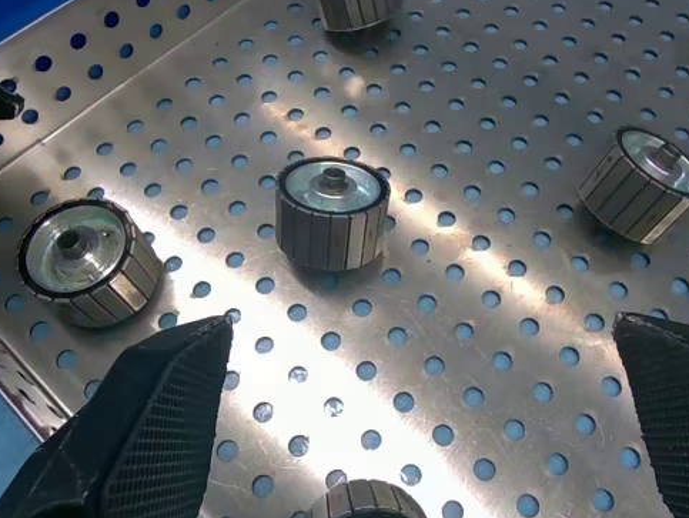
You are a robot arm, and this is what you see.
- I need the actual distance from pixel x=114, y=83 to pixel x=441, y=373, not the on-screen one.
- A string stretched from pixel x=114, y=83 to pixel x=441, y=373 would measure 0.189 metres.
- I need the actual distance from pixel x=52, y=44 to pixel x=472, y=92, not the on-screen one.
- A string stretched from pixel x=52, y=44 to pixel x=472, y=92 would measure 0.175 metres.
- I need the actual distance from pixel x=602, y=206 to pixel x=347, y=16, not the on-screen one.
- A string stretched from pixel x=602, y=206 to pixel x=347, y=16 would measure 0.140 metres.
- Find out if pixel x=114, y=83 is farther than 0.14 metres from the camera
- Yep
- How far from the camera would you say pixel x=441, y=373 is?
- From the lens, pixel x=441, y=373 is about 0.192 metres away.
- Can you tell how far pixel x=602, y=206 is from the camera?
- The camera is separated from pixel x=602, y=206 by 0.204 metres.
- I'd like the distance from the camera to pixel x=233, y=76.
- Seen from the camera, pixel x=233, y=76 lies at a depth of 0.259 metres.
